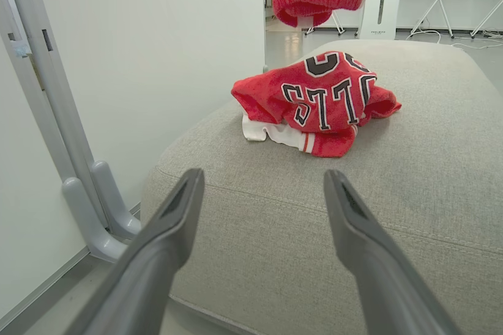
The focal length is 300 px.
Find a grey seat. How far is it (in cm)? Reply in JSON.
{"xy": [471, 207], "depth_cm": 28.2}
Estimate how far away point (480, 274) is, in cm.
25.7
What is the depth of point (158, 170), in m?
0.410
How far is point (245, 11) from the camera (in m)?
1.053
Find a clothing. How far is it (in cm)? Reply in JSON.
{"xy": [316, 97], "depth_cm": 34.6}
